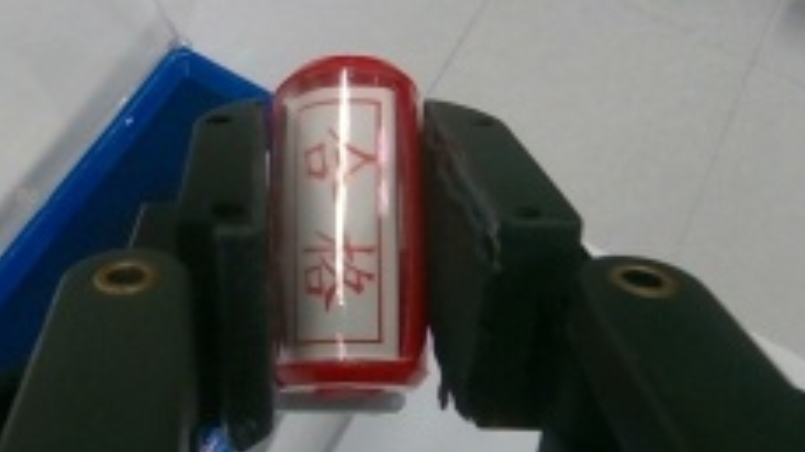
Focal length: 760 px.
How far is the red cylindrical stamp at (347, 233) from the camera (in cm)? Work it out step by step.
Real span: about 4.6 cm
Edges: (343, 57), (352, 390)
Span in the image = sqrt((352 - 343)^2 + (390 - 57)^2) = 333 px
Depth = focal length * real span / span in the image = 760 * 4.6 / 333 = 10.5 cm
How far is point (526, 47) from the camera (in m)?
0.264
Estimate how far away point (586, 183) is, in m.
0.242
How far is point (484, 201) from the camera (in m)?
0.087
